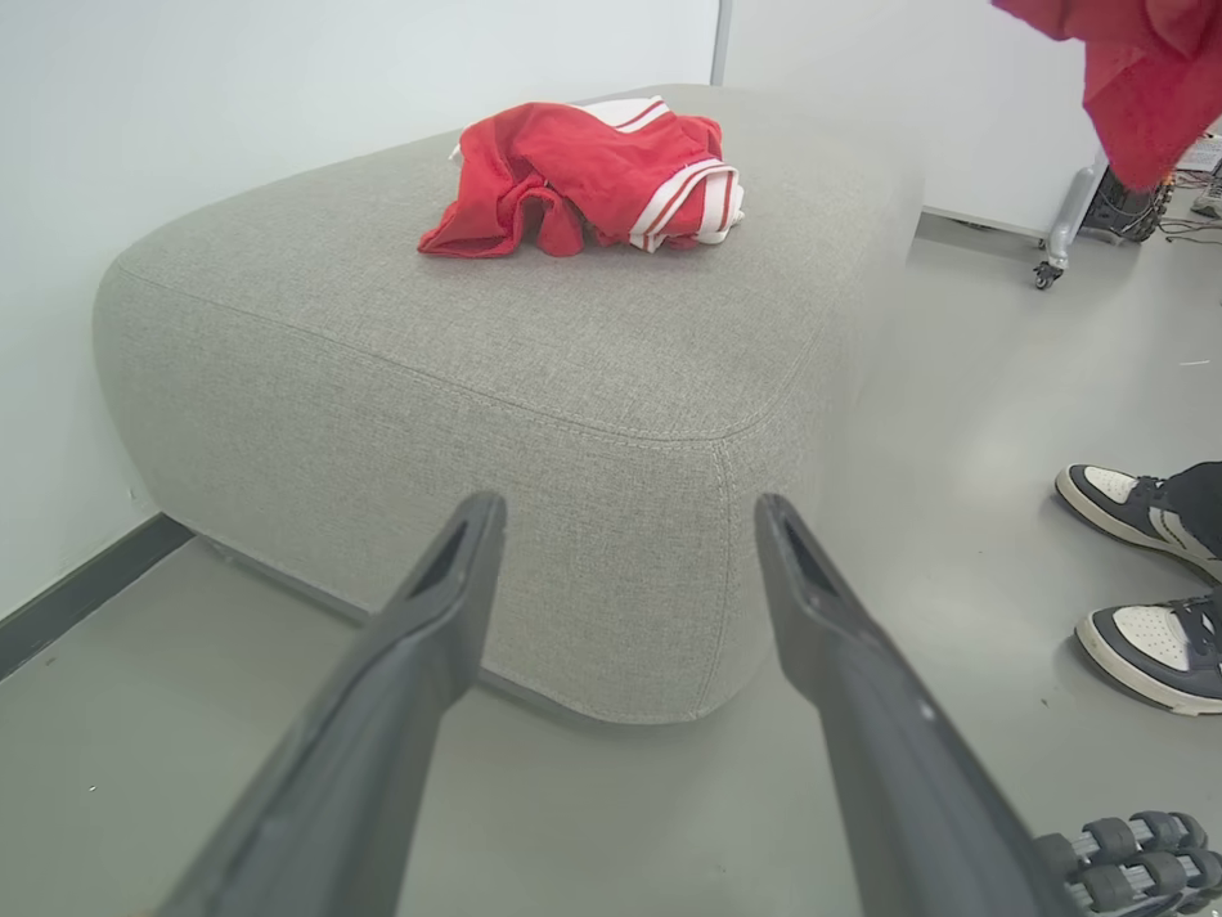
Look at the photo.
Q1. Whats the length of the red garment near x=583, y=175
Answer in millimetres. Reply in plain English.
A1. The longest measurement of the red garment near x=583, y=175 is around 182 mm.

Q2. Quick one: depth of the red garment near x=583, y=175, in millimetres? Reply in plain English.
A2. Measured from the camera, the red garment near x=583, y=175 is 388 mm away.

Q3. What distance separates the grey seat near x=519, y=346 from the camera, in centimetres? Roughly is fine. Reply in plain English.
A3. The z-distance from the camera to the grey seat near x=519, y=346 is 36 cm.

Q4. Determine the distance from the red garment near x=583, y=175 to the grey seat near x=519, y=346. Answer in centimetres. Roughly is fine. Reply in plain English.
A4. The red garment near x=583, y=175 and the grey seat near x=519, y=346 are 12 cm apart.

